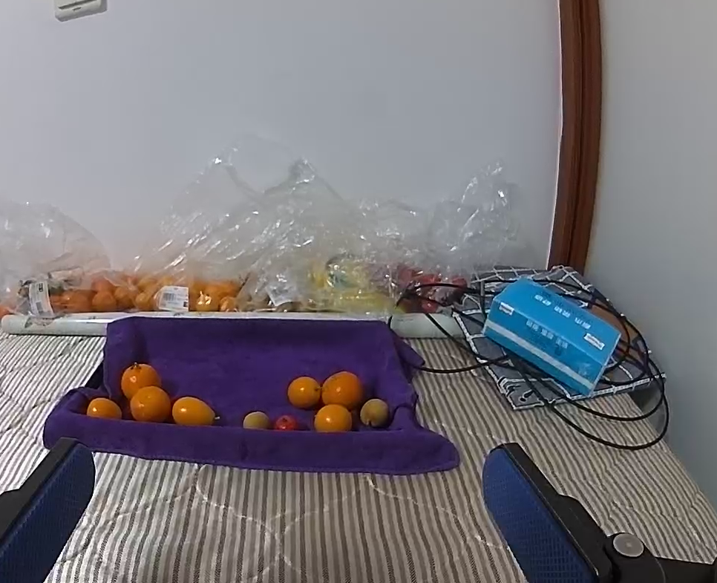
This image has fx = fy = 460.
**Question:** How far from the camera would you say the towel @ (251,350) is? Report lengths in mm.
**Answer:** About 546 mm from the camera.

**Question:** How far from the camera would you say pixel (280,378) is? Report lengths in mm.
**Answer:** About 501 mm from the camera.

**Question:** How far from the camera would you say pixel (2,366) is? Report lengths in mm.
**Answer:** About 478 mm from the camera.

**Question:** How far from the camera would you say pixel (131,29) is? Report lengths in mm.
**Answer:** About 546 mm from the camera.

